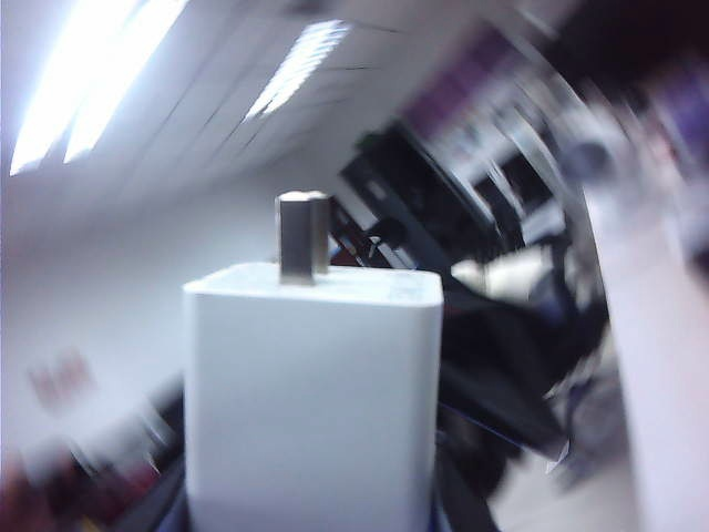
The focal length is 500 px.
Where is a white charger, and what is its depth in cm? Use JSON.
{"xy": [314, 399], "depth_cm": 8.6}
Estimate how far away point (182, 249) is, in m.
4.139
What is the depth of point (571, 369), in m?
1.720
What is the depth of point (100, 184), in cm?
340.5
